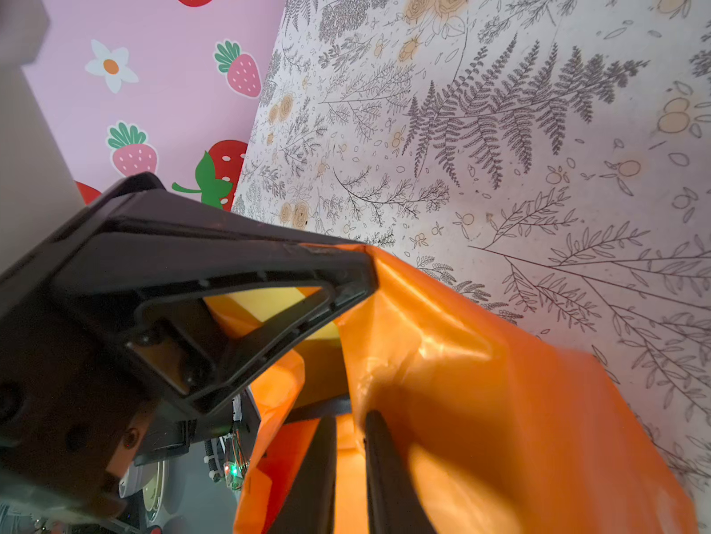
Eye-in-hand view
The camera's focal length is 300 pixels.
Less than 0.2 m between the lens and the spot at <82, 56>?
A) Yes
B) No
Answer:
B
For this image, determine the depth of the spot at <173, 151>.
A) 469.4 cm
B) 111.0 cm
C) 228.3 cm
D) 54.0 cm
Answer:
D
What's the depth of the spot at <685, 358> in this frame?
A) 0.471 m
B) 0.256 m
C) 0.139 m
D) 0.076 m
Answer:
C
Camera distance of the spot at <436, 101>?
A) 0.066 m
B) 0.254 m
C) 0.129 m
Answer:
B
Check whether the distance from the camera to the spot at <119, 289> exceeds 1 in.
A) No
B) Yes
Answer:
B
